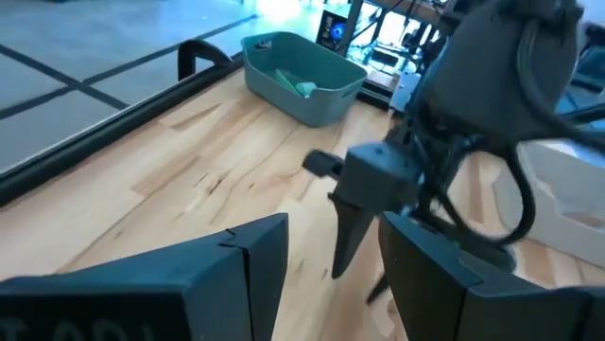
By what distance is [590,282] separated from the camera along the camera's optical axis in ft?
1.297

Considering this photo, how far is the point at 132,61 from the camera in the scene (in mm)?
2124

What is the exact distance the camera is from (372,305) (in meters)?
0.307

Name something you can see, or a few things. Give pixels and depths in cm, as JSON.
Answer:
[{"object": "teal bin", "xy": [285, 57], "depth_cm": 61.4}]

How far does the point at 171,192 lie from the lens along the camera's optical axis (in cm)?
35.2

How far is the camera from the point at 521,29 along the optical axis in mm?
149

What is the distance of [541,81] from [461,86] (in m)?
0.035

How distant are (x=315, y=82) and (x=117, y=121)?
35.9cm

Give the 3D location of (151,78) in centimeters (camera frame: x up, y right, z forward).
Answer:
(63.3, -102.3, 202.3)

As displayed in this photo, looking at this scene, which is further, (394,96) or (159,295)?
(394,96)

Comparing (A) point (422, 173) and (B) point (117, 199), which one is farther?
(B) point (117, 199)

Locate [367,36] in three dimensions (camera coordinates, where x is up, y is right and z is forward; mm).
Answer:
(1230, 555, 2742)

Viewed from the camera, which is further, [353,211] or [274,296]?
[353,211]

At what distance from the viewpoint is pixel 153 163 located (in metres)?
0.378

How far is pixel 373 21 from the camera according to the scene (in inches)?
105.46

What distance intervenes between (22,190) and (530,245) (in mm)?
615

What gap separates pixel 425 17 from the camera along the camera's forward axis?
5.177 feet

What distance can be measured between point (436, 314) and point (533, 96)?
0.427ft
